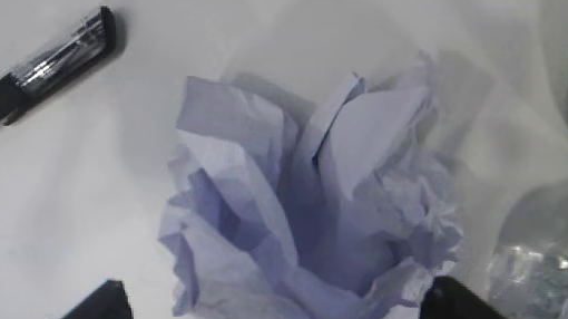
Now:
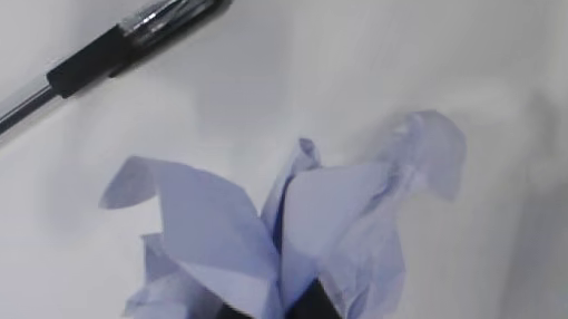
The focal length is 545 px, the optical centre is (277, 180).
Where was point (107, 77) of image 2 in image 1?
[2, 125]
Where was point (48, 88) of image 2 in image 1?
out of view
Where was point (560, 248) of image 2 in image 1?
[465, 275]
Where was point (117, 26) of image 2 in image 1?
[9, 74]
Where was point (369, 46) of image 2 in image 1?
[263, 85]
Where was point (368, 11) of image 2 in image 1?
[260, 51]
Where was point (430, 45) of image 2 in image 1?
[322, 82]
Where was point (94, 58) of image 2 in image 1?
out of view
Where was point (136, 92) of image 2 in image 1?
[34, 138]
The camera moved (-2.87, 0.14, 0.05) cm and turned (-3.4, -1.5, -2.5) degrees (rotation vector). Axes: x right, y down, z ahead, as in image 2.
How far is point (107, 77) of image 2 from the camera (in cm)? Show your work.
In image 1: (2, 125)
Lens distortion: small
Corrected for the turn = (2, 125) rotated by (3.4, 1.5, 2.5) degrees = (21, 81)
Parallax in x = 21 - 107 = -86 px
Pixels from centre = 21 - 277 = -256 px
Depth = (focal length * move right - pixels from centre * move ahead) / parallax = (545 * (-2.87) - (-256) * 0.05) / (-86) = (-1564.15 - (-12.8)) / (-86) = -1551.35 / (-86) = 18.0 cm
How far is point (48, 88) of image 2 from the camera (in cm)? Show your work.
In image 1: out of view, so can't triangulate
Depth ≈ 18.7 cm
